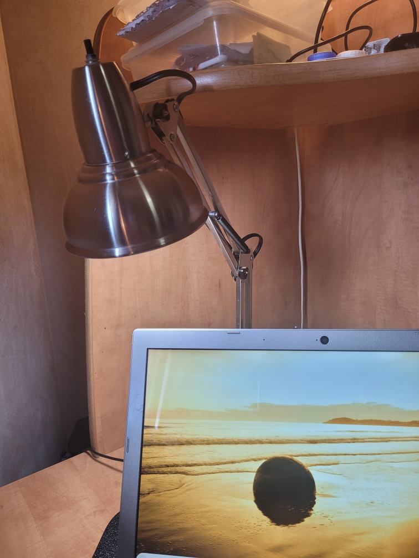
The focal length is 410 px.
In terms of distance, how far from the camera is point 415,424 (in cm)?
48

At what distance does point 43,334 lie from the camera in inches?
41.8

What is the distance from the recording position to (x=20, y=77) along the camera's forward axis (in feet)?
3.16

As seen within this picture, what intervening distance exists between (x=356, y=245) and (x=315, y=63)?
0.53 metres

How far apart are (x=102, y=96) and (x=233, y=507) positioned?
0.48 metres

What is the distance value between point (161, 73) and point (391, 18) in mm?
546

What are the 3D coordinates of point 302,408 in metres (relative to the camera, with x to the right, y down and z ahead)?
(0.12, 0.16, 0.51)

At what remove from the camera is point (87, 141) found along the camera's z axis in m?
0.40

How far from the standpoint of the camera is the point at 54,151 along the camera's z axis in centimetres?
102

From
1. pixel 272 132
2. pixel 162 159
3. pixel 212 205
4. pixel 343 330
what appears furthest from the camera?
pixel 272 132

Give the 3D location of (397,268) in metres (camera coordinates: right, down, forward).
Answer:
(0.40, -0.02, 0.88)

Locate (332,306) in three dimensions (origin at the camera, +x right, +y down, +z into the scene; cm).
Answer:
(31, 7, 104)

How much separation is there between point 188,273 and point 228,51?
45cm

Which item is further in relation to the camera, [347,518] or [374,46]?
[374,46]

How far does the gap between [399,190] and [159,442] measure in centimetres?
69

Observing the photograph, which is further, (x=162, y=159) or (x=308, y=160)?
(x=308, y=160)

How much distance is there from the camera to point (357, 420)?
49cm

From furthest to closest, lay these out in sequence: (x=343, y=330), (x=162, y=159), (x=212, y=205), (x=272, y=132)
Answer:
1. (x=272, y=132)
2. (x=212, y=205)
3. (x=343, y=330)
4. (x=162, y=159)

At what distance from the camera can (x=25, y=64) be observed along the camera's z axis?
0.96m

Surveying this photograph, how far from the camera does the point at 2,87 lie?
3.00 ft

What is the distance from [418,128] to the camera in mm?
799

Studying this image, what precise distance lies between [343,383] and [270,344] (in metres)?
0.10

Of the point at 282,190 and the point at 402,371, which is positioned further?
the point at 282,190
